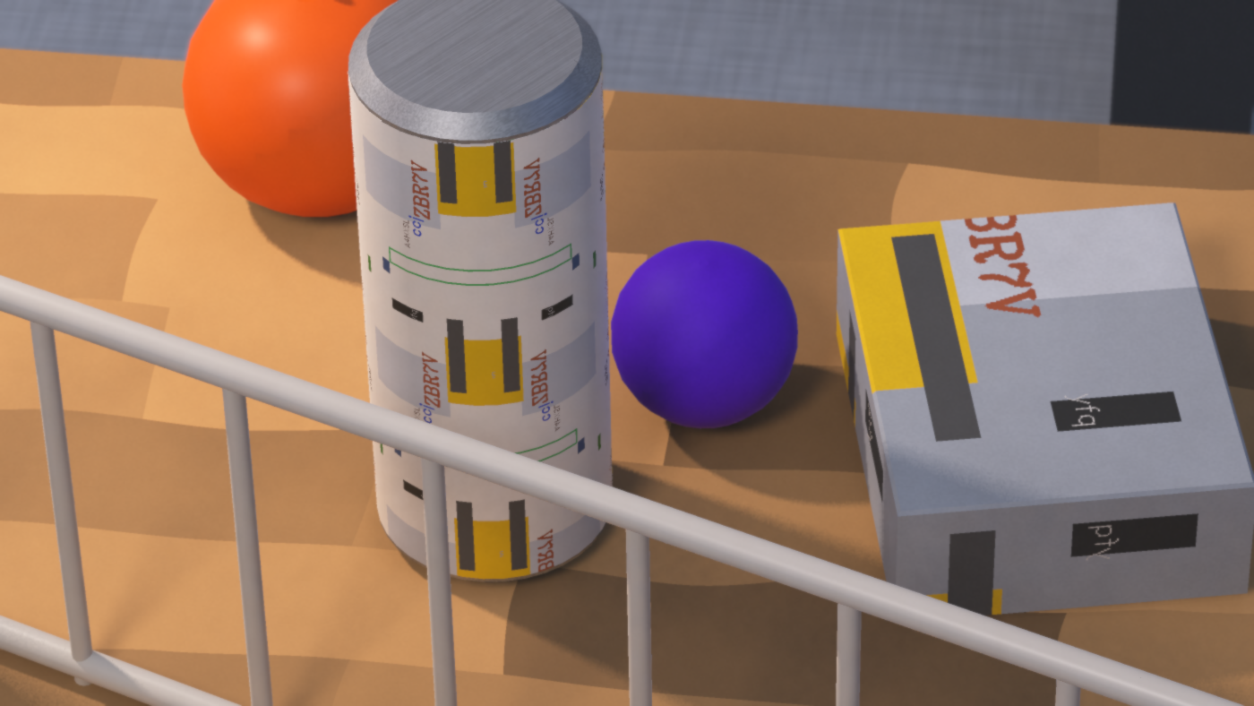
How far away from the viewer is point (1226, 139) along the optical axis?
1236mm

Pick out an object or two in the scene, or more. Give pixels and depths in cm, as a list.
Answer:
- ball (704, 334): 113.1 cm

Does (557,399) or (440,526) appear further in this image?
(557,399)

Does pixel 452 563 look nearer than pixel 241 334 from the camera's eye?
Yes

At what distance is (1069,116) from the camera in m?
2.56

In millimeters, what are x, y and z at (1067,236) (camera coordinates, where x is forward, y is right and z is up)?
(1157, 101, 27)

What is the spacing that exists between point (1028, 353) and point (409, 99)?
0.17 meters

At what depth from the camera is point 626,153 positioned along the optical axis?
4.053 ft

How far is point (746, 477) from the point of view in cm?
114.8

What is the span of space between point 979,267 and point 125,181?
21.9 centimetres

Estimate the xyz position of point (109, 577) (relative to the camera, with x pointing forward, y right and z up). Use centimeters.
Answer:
(112.7, -11.5, -5.0)

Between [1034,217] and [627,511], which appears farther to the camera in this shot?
[1034,217]

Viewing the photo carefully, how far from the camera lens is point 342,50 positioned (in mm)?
1181

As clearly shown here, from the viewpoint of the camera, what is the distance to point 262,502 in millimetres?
1144

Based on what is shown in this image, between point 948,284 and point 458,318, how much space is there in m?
0.13

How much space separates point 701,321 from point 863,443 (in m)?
0.05

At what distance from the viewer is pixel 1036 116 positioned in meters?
2.56

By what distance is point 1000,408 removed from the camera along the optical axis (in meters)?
1.11
